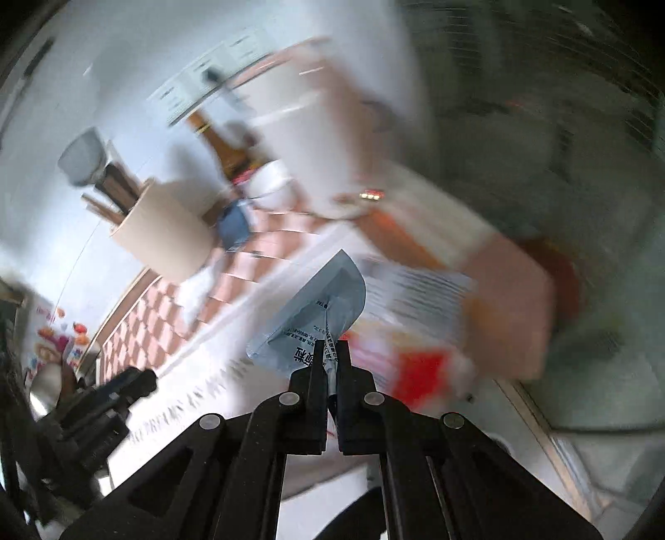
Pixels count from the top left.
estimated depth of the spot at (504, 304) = 220 mm
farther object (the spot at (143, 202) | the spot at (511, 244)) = the spot at (143, 202)
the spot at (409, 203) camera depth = 323 mm
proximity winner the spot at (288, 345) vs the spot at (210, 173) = the spot at (288, 345)
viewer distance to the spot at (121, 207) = 318 mm
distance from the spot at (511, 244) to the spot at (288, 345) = 271 mm
